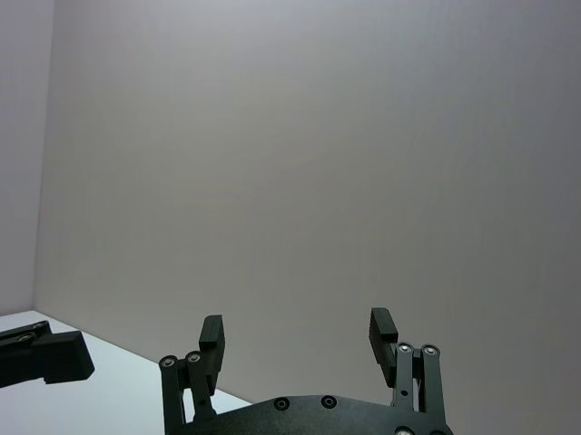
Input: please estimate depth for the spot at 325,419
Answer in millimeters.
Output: ~99 mm
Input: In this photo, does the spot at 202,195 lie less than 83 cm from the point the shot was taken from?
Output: yep
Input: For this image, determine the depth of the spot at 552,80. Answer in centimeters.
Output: ~35 cm
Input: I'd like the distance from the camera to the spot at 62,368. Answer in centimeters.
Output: ~14 cm
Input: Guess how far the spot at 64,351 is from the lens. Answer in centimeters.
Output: ~14 cm
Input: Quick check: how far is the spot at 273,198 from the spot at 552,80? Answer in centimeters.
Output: ~34 cm
